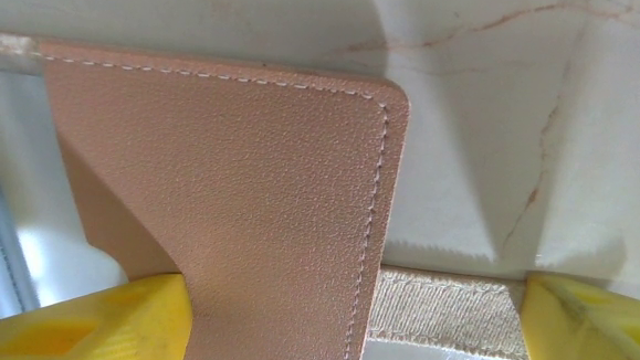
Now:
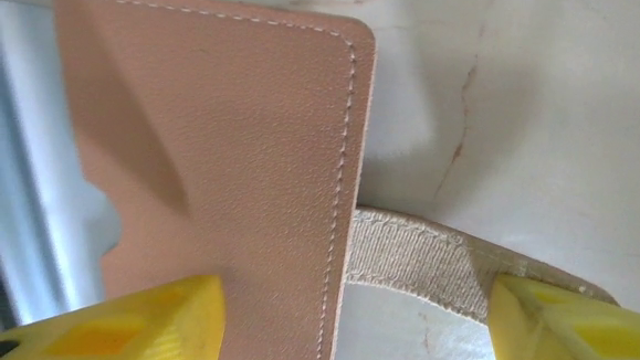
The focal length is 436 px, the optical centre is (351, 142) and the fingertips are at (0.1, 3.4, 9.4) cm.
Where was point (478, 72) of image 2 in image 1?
[560, 113]
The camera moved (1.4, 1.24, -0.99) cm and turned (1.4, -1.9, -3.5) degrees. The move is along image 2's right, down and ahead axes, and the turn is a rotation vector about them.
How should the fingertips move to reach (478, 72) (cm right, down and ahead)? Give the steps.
In image 1: (560, 113)
Lens distortion: small
Without the rotation = (560, 113) rotated by (-1.4, 1.9, 3.5) degrees = (579, 137)
Parallax in x = 579 - 478 = 101 px
Pixels from centre = 579 - 351 = 228 px
Depth = (focal length · move right - pixels from centre · move ahead) / parallax = (436 · 1.4 - 228 · (-0.99)) / 101 = (610.4 - (-225.72)) / 101 = 836.12 / 101 = 8.3 cm
Right of the camera = (x - centre x) · depth / focal length = (478 - 351) · 8.3 / 436 = 2.4 cm
Down from the camera = (y - centre y) · depth / focal length = (72 - 142) · 8.3 / 436 = -1.3 cm
Offset = (right, down, depth) - fingertips = (2.4, -1.3, 8.3) - (0.1, 3.4, 9.4) = (2.3, -4.7, -1.1) cm
Between the fingers? no
